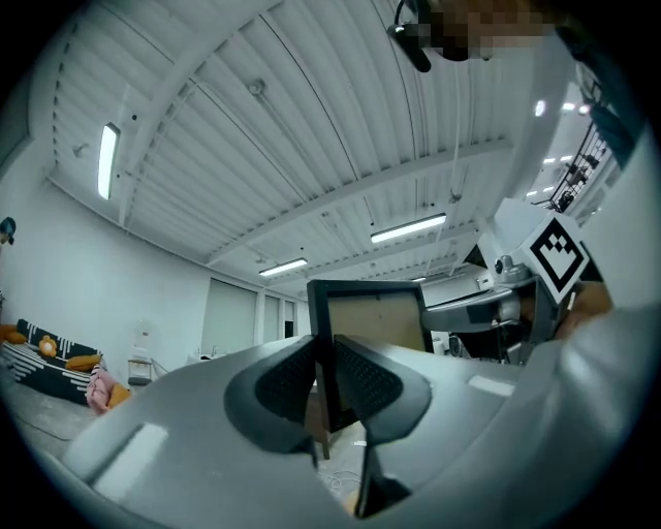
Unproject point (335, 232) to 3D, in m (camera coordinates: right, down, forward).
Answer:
(0.139, -0.507, 2.676)

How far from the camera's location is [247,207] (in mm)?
1952

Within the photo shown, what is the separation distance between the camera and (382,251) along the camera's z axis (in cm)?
328.9

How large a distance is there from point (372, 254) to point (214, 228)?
3115 millimetres

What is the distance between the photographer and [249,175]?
1.528 meters

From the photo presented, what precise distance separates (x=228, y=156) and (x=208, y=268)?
280.6 centimetres

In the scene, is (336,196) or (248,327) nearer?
(336,196)

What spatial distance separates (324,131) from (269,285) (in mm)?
4085

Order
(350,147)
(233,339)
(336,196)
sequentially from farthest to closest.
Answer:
1. (233,339)
2. (336,196)
3. (350,147)

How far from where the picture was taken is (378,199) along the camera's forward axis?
205.3cm

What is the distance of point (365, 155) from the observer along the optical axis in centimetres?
145.7

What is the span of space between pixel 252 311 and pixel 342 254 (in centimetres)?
304.5

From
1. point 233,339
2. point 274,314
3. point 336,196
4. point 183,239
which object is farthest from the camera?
point 274,314

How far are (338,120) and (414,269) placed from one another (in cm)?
410.1

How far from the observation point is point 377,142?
51.91 inches

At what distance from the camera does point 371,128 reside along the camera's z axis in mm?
1197

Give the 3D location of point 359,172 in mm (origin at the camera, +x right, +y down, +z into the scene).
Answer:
(381, -1046, 1638)

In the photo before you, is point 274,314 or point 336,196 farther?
point 274,314

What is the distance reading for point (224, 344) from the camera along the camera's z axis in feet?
9.966

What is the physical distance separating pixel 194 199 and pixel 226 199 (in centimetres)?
48.5

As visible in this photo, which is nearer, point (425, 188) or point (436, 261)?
point (425, 188)

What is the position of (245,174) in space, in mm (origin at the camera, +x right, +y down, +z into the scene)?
(-927, -999, 1508)

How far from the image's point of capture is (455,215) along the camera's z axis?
238.1 cm
